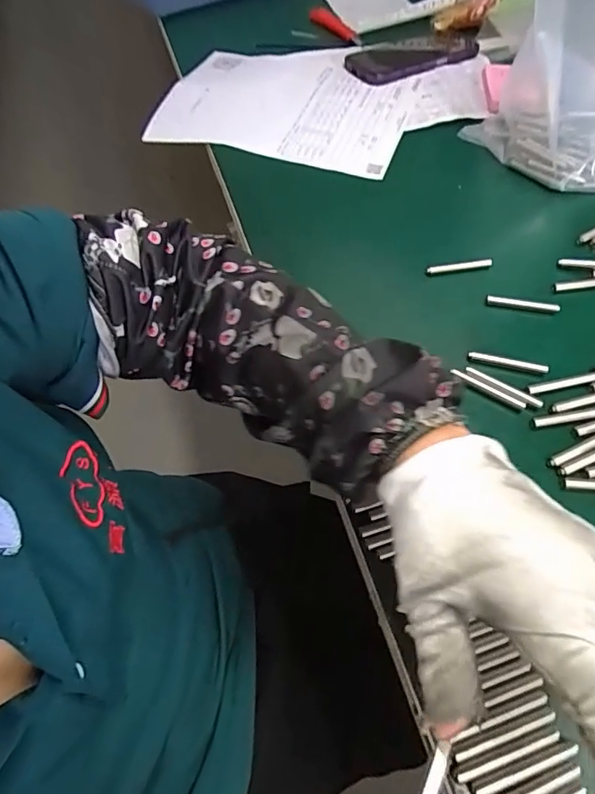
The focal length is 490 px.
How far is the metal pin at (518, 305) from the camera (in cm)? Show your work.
Endpoints: (484, 300), (560, 310)
Real span ≈ 6.4 cm
Span in pixels = √((560 - 484)² + (310 - 300)²) = 77 px
Distance from the camera = focal length × real span / span in pixels = 490 × 6.4 / 77 = 40.7 cm
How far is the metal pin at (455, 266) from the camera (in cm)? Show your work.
Endpoints: (425, 272), (492, 263)
Real span ≈ 6.0 cm
Span in pixels = √((492 - 425)² + (272 - 263)²) = 68 px
Distance from the camera = focal length × real span / span in pixels = 490 × 6.0 / 68 = 43.2 cm
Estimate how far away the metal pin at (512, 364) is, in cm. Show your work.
Endpoints: (467, 355), (549, 371)
Real span ≈ 6.4 cm
Span in pixels = √((549 - 467)² + (371 - 355)²) = 84 px
Distance from the camera = focal length × real span / span in pixels = 490 × 6.4 / 84 = 37.3 cm
